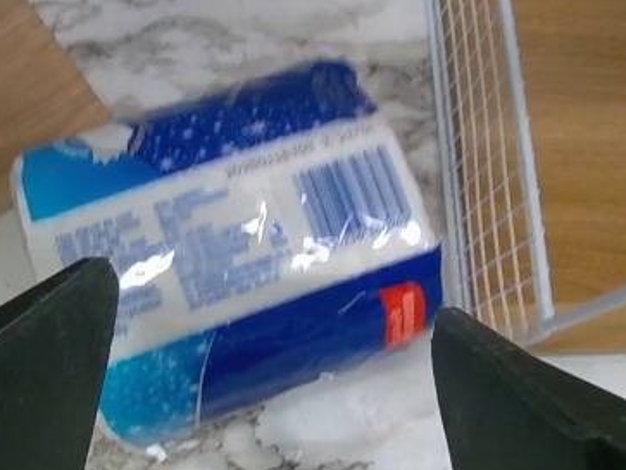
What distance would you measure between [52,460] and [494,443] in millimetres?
76

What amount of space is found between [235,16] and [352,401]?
7.44 inches

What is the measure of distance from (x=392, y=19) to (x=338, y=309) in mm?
195

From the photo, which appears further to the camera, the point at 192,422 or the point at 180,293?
the point at 192,422

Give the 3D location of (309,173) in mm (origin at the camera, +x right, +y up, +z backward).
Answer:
(-1, 17, -189)

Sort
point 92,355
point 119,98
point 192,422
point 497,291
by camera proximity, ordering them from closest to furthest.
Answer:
1. point 92,355
2. point 192,422
3. point 497,291
4. point 119,98

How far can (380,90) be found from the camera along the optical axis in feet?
1.056

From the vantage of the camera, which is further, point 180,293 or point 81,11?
point 81,11

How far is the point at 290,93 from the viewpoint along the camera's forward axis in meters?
0.203

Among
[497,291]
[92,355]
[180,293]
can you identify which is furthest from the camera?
[497,291]

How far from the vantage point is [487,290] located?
0.284 m

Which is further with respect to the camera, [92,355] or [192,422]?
[192,422]

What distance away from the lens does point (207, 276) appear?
17.9cm

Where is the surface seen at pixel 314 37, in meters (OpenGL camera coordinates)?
(0.001, 0.096, -0.327)

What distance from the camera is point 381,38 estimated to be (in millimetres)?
330

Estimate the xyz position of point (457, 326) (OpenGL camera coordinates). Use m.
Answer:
(0.029, -0.018, -0.137)

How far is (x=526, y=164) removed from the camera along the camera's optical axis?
0.223m

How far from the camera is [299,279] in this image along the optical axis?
0.183 meters

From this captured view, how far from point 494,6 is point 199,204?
20.9 cm

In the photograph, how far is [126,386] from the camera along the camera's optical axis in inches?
7.06

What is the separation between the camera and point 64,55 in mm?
296

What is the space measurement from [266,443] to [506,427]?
0.578 feet

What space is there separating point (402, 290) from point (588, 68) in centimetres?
18.6
